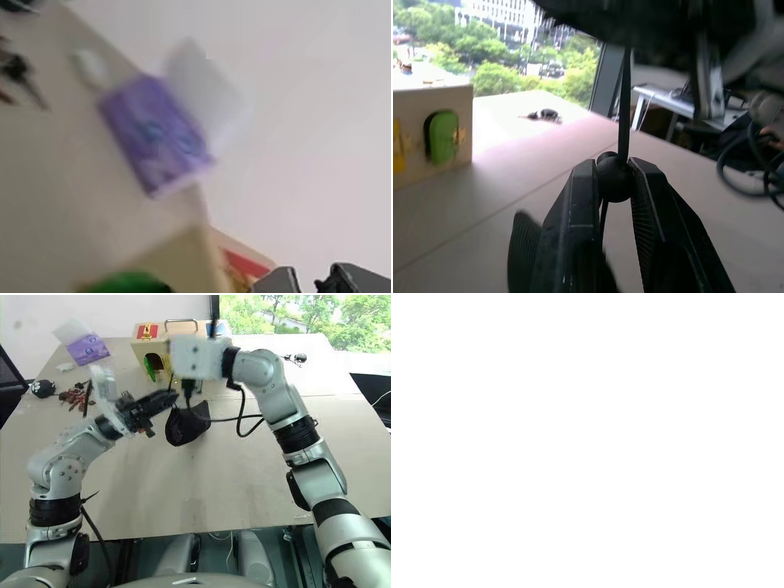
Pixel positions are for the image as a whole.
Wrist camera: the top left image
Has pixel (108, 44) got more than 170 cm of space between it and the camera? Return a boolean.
False

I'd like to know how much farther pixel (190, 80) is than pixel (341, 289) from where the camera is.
53.7 cm.

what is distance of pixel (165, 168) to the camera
59.6 cm.

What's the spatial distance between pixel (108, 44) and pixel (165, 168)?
21.5 cm.

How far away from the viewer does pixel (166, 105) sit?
61.5 cm.

